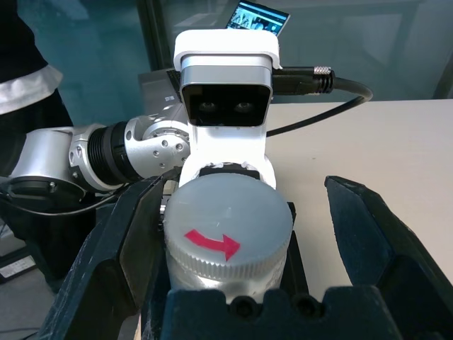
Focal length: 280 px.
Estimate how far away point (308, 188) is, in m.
0.413
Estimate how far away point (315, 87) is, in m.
0.155
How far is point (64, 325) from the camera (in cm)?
6.0
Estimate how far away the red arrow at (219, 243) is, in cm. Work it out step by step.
Physical size ≈ 1.9 cm
Endpoints: (191, 230), (236, 252)
Size in pixels = √((236 − 191)² + (252 − 230)²) = 50 px
Distance from the camera = focal length × physical size ÷ size in pixels = 280 × 1.9 ÷ 50 = 10.6 cm
